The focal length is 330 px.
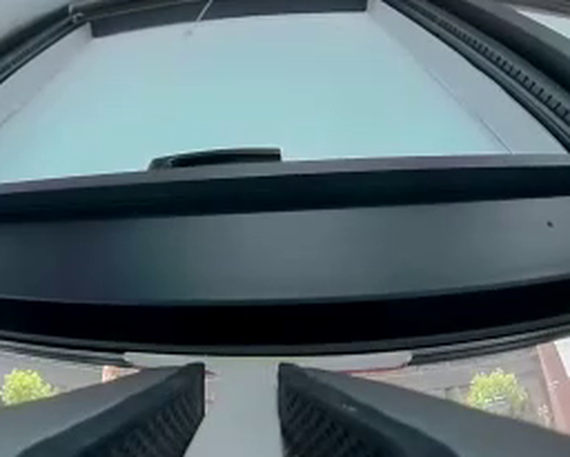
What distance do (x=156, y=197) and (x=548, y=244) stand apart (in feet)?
0.811

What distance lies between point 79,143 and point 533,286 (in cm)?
51.5

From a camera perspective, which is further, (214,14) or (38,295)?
(214,14)

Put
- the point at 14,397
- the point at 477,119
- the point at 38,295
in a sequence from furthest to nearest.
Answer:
the point at 477,119 > the point at 14,397 > the point at 38,295

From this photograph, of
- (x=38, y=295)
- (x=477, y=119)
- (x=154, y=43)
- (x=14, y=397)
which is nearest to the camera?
(x=38, y=295)

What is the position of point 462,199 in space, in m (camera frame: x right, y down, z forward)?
(0.115, -0.017, 0.207)

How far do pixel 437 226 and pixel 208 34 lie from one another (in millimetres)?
717

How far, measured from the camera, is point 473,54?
40.2cm

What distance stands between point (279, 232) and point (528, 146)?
308mm

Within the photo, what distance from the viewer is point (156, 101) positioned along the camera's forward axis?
0.475 meters

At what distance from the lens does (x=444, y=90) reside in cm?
47.1

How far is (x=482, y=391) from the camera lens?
21.5 centimetres

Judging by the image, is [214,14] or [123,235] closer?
[123,235]

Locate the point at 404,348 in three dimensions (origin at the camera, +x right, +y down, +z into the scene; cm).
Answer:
(7.8, 7.8, 21.1)

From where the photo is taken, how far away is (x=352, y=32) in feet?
2.176

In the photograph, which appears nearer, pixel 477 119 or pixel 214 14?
pixel 477 119

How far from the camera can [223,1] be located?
0.727 meters

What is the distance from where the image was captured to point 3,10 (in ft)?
1.654

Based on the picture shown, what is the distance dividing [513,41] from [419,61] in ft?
0.665

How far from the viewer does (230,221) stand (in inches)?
7.85

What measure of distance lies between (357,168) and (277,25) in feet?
2.212

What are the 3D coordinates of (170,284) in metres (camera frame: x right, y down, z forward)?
(-0.061, 0.031, 0.172)

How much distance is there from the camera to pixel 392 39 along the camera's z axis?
63.9 centimetres
